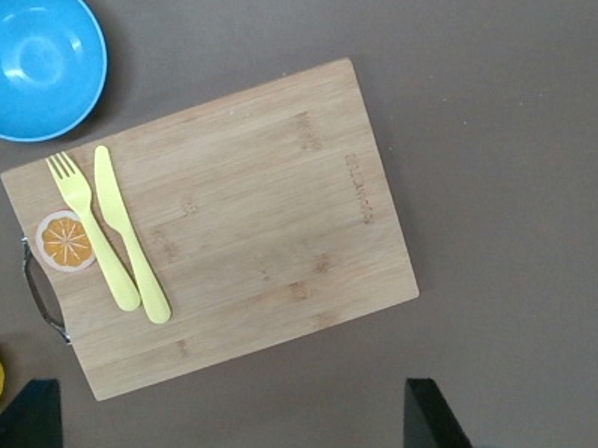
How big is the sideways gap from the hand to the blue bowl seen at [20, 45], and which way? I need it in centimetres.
left 20.5 cm

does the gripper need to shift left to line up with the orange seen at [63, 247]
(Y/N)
Y

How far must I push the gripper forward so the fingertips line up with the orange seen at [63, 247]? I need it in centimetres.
36.0 cm

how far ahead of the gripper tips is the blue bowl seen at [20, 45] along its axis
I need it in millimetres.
345 mm

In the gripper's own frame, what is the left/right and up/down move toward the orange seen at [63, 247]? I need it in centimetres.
left 17.8 cm, down 3.8 cm

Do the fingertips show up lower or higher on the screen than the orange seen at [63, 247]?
lower

